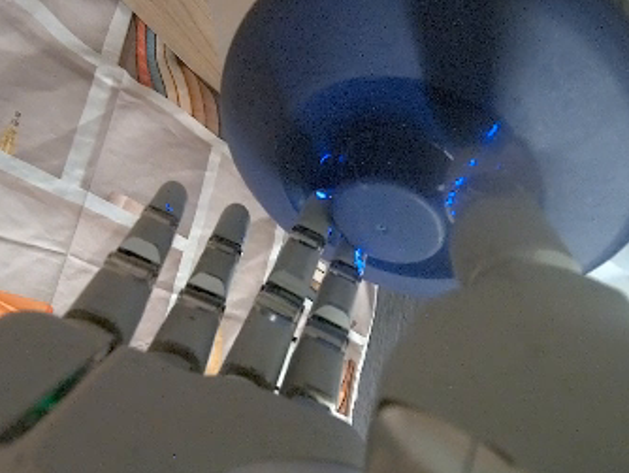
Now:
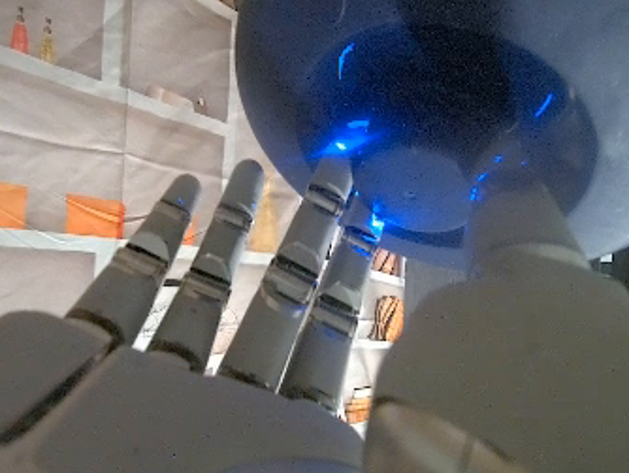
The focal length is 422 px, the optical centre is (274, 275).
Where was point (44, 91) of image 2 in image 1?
out of view
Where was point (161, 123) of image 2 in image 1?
[115, 228]
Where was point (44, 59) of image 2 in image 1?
[2, 148]
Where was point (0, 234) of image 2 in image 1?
out of view
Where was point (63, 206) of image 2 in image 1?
out of view
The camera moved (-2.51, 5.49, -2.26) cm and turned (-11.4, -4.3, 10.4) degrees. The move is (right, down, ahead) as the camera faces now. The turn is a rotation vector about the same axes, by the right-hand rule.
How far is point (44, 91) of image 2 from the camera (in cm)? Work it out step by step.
Match in image 1: out of view, so can't triangulate
Depth ~ 42.7 cm
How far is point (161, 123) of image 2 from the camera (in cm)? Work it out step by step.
Match in image 1: (115, 228)
Lens distortion: small, but non-square pixels can throw off triangulation
Depth ~ 51.5 cm
